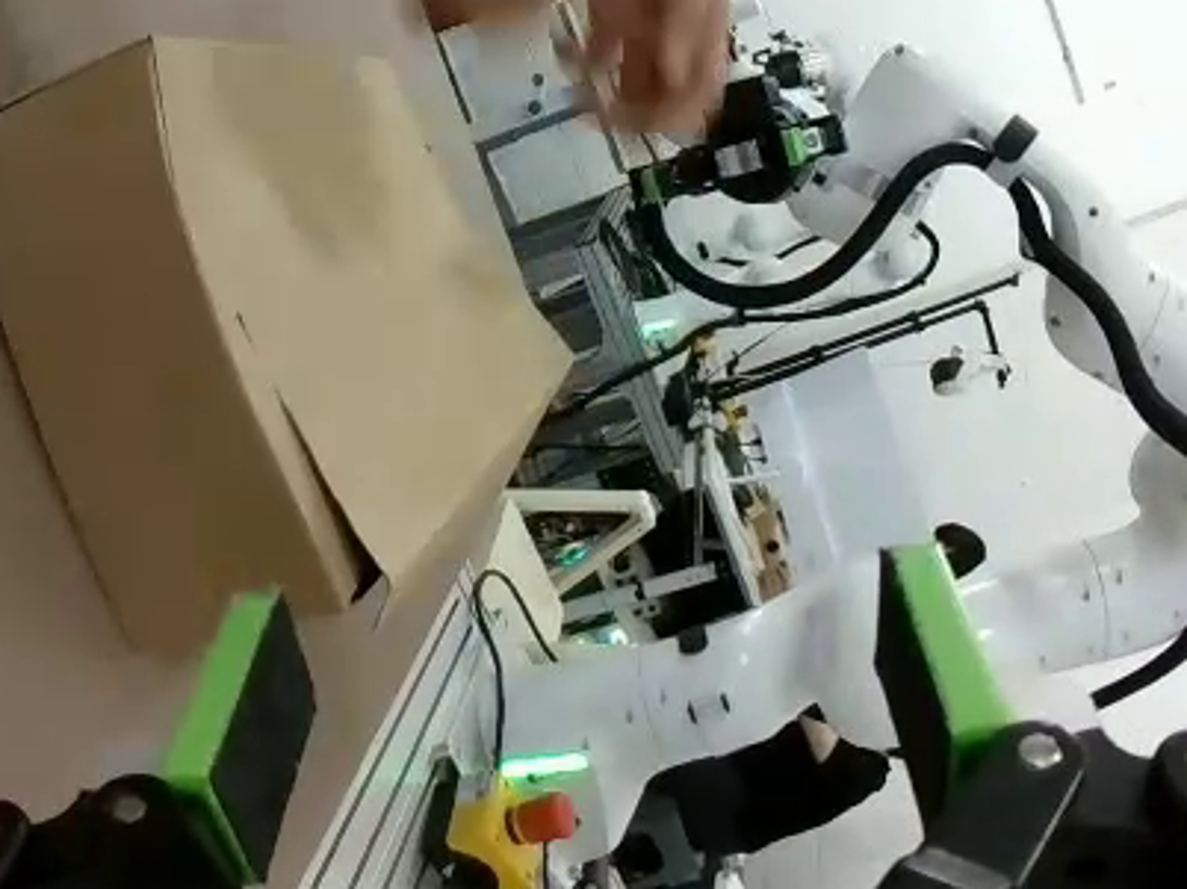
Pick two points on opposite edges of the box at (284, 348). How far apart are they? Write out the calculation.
True size ≈ 18.2 cm
Endpoints: (163, 38), (376, 583)
Size in the image = √((376 - 163)² + (583 - 38)²) = 585 px
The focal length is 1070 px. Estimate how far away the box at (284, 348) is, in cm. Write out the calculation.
Distance = focal length × true size / size in the image = 1070 × 18.2 / 585 = 33.3 cm
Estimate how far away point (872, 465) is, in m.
2.546
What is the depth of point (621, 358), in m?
2.502
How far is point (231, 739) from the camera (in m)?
0.108
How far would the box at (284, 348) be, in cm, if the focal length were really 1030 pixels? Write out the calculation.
Distance = focal length × true size / size in the image = 1030 × 18.2 / 585 = 32.0 cm
